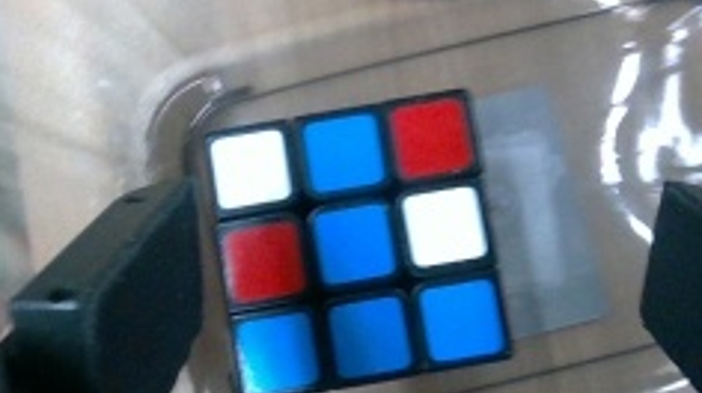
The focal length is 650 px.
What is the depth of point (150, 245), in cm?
8.1
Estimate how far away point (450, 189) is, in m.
0.132
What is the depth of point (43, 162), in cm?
19.8
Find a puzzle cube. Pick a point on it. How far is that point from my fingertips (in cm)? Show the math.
Where the fingertips would meet: at (410, 227), depth ≈ 11.2 cm
Puzzle cube: at (361, 242), depth ≈ 13.2 cm
Ahead = object depth − fingertip depth = 13.2 − 11.2 = 2.0 cm
Right of the fingertips ≈ -0.8 cm
Down from the fingertips ≈ 0.4 cm
Total distance = √(ahead² + right² + down²) = √(2.0² + (-0.8)² + 0.4²) = 2.2 cm
